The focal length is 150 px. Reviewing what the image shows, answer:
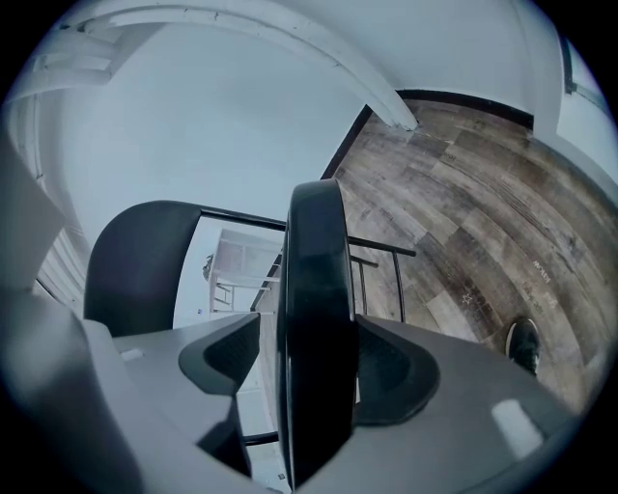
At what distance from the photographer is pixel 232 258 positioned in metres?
1.225

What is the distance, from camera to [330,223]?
0.116 m

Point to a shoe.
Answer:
[526,343]

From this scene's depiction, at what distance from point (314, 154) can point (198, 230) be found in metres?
1.265

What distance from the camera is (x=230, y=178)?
1010mm

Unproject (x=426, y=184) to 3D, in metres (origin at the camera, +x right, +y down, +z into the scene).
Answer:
(0.564, -0.289, 0.544)

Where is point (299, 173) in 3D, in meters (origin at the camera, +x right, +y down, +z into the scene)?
(-0.054, -0.606, 1.136)

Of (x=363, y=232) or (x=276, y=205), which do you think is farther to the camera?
(x=276, y=205)

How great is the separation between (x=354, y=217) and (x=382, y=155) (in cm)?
44.3

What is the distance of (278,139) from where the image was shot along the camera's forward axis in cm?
91.3

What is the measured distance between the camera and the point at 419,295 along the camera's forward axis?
514mm

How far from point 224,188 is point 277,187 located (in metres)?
0.440

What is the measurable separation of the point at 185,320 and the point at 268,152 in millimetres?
2737

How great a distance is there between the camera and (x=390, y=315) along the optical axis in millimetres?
605

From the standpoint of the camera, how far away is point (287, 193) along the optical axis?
123.6 centimetres

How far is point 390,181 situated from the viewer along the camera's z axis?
0.718m

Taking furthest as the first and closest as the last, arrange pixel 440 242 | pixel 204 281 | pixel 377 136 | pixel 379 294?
1. pixel 204 281
2. pixel 377 136
3. pixel 379 294
4. pixel 440 242

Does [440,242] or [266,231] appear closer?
[440,242]

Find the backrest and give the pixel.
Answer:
(145,260)
